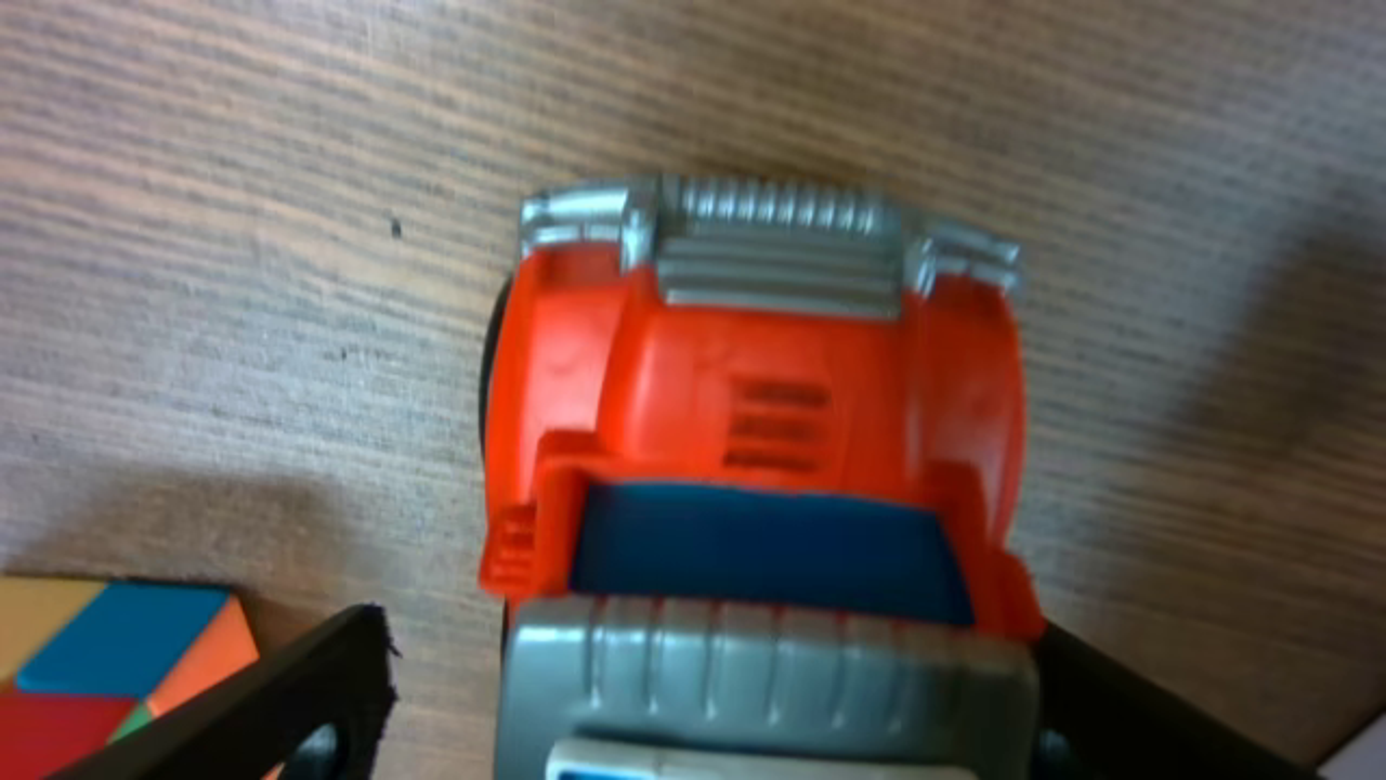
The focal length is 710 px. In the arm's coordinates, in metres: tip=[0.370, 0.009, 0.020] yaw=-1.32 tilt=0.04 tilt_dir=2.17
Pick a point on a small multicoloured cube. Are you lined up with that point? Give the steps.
Small multicoloured cube: pixel (118, 648)
Spot straight below the gripper: (696, 506)
Gap right in the image: about -0.100 m
Gap up in the image: about -0.024 m
Image right, in the arm's axes = (cos(yaw), sin(yaw)) = (cos(-1.32), sin(-1.32)) = (0.248, -0.969)
Image up, in the arm's axes = (-sin(yaw), cos(yaw)) = (0.969, 0.248)
Move = gap right * image right + gap up * image up = -0.100 * (0.248, -0.969) + (-0.024) * (0.969, 0.248) = (-0.048, 0.091) m
Goal = tip + move = (0.370, 0.009) + (-0.048, 0.091) = (0.322, 0.100) m
Distance to move = sqrt((-0.048)^2 + 0.091^2) = 0.103 m
Lined up (within 0.02 m)? 0.103 >= 0.02, so no
